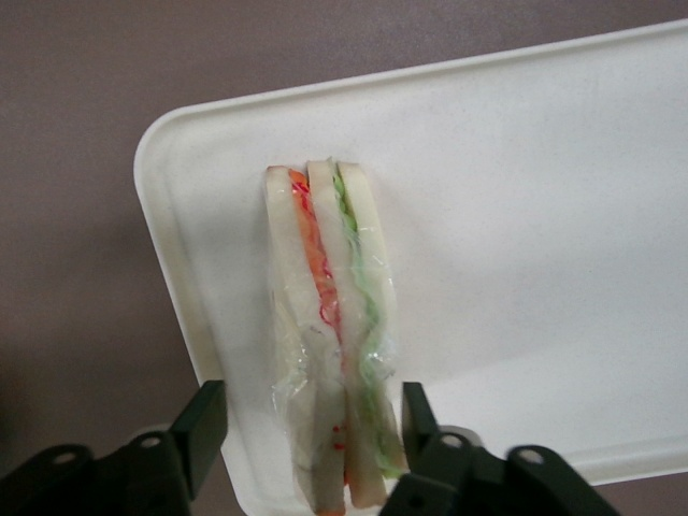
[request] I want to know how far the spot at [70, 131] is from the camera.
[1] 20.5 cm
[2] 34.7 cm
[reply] 1
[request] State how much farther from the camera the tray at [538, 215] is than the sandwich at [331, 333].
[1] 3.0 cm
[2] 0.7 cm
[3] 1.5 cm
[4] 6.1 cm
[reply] 4
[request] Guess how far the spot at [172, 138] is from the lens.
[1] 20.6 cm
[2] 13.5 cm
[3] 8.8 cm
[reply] 1
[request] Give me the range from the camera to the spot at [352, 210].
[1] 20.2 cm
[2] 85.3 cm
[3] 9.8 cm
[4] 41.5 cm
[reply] 1
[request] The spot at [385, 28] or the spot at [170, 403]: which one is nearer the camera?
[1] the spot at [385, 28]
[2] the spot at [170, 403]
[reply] 1
